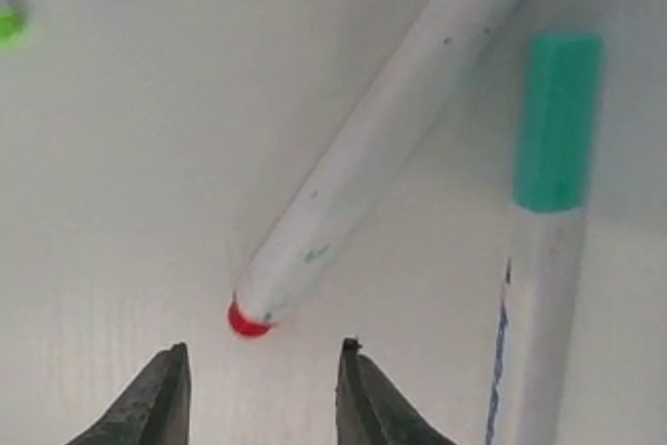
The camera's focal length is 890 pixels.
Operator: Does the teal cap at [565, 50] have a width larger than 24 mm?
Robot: Nope
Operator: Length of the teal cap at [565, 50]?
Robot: Probably 31 mm.
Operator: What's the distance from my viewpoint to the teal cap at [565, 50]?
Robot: Estimated at 150 mm.
